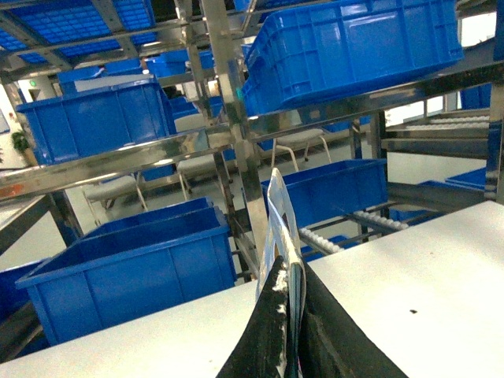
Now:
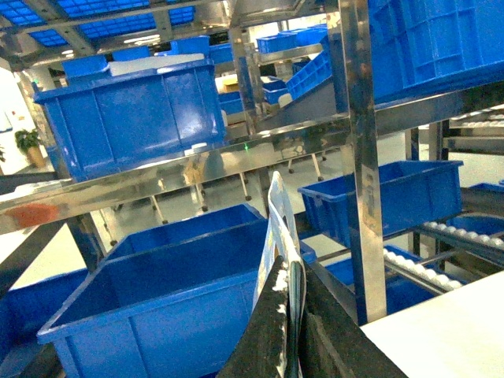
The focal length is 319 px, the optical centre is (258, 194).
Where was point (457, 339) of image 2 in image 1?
hidden
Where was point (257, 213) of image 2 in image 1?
[210, 203]
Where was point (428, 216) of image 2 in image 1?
[356, 206]
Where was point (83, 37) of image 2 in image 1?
[60, 56]
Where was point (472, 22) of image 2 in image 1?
[318, 58]
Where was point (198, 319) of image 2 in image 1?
[137, 274]
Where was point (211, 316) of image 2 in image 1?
[147, 272]
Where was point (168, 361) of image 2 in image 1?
[115, 306]
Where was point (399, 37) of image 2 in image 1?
[274, 67]
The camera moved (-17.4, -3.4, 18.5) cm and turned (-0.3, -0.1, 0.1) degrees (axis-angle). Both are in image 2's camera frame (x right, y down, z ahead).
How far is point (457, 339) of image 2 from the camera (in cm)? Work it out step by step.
Match in image 1: hidden, so can't triangulate
Depth ≈ 47.6 cm
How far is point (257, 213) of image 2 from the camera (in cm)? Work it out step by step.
Match in image 1: (210, 203)
Lens distortion: small
Without the rotation = (210, 203) rotated by (0.3, 0.1, -0.1) degrees = (211, 201)
Parallax in x = 211 - 257 = -46 px
Pixels from centre = 211 - 258 = -47 px
Depth = (focal length · move right - pixels from centre · move ahead) / parallax = (319 · (-17.4) - (-47) · 18.5) / (-46) = (-5550.6 - (-869.5)) / (-46) = -4681.1 / (-46) = 101.8 cm
